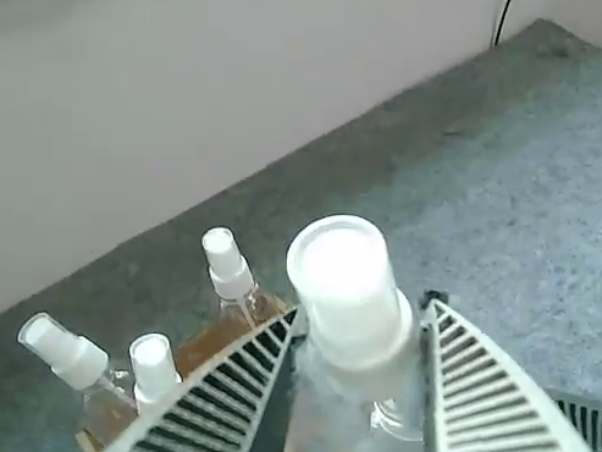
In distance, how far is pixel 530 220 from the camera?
0.47 m

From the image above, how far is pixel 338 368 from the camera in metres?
0.12

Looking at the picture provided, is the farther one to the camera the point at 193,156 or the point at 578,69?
the point at 578,69

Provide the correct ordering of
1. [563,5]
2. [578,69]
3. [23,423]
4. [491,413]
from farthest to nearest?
[563,5] → [578,69] → [23,423] → [491,413]

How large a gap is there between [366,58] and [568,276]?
29.7cm

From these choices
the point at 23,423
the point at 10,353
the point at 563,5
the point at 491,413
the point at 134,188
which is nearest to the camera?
the point at 491,413

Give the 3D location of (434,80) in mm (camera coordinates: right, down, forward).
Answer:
(155, -169, 639)

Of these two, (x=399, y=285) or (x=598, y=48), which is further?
(x=598, y=48)

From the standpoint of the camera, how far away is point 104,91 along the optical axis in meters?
0.44

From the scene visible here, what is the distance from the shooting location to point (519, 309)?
0.40 m

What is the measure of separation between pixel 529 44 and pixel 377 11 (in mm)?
229

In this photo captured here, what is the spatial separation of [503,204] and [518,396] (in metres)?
0.42

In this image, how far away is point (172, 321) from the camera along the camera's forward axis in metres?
0.45

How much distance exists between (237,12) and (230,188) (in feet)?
0.55

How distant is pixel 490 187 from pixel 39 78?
37.9 cm

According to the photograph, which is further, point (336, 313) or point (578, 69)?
point (578, 69)

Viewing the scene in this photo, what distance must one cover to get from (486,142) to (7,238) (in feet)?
1.45

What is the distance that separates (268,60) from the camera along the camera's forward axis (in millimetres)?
508

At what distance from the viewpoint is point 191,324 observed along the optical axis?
0.44 meters

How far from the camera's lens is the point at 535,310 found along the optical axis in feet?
1.32

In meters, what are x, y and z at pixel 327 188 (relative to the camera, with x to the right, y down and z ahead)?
(0.026, -0.036, 0.532)

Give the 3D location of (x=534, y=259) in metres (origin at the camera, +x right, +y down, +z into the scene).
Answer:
(0.187, 0.027, 0.435)

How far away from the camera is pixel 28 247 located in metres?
0.47
